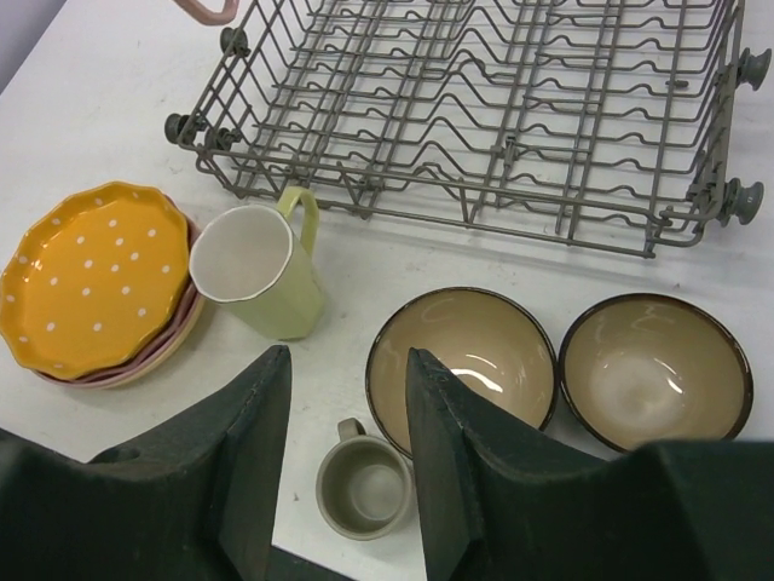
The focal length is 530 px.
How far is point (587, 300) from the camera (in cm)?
42.4
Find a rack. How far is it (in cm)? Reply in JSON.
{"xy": [521, 118], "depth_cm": 50.9}
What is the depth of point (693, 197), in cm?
40.5
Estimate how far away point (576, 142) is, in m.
0.479
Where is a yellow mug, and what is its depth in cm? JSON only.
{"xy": [252, 266], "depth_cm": 41.9}
